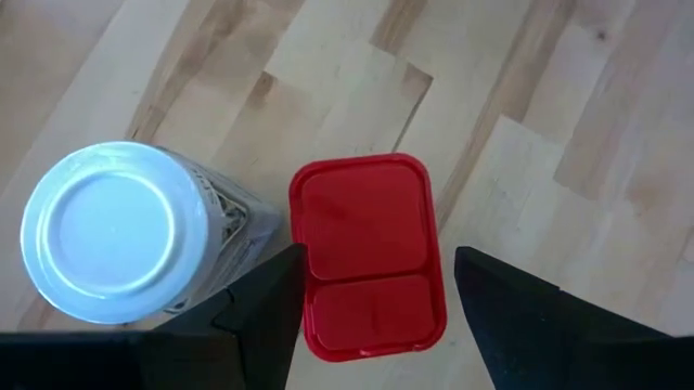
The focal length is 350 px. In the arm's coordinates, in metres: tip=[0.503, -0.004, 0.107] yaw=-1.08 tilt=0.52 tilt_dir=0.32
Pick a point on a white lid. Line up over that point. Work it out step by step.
White lid: at (103, 230)
Where the gripper would land: (380, 259)
Offset right in the picture ≈ -0.071 m
Offset up in the picture ≈ 0.006 m
Picture right, in the arm's axes = (cos(yaw), sin(yaw)) = (cos(-1.08), sin(-1.08)) = (0.471, -0.882)
Picture up, in the arm's axes = (-sin(yaw), cos(yaw)) = (0.882, 0.471)
Move = offset right × picture right + offset up × picture up = -0.071 × (0.471, -0.882) + 0.006 × (0.882, 0.471) = (-0.028, 0.065) m
New position = tip + move = (0.503, -0.004) + (-0.028, 0.065) = (0.475, 0.061) m
Length of the move = √((-0.028)² + 0.065²) = 0.071 m
Lined up already (within 0.02 m)? 0.071 ≥ 0.02, so no
